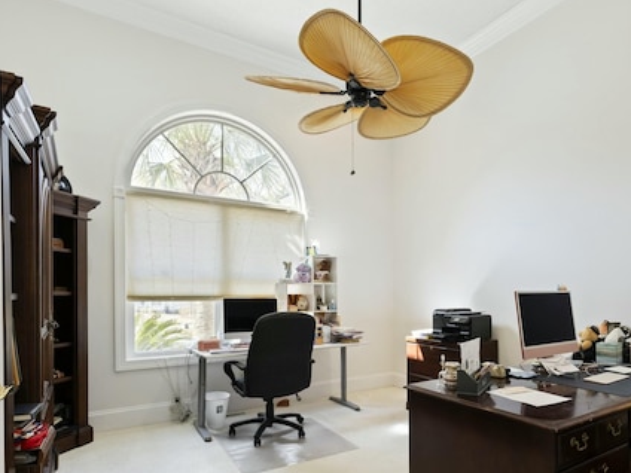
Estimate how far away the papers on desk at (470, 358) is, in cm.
192.9
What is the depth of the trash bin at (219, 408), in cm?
366.2
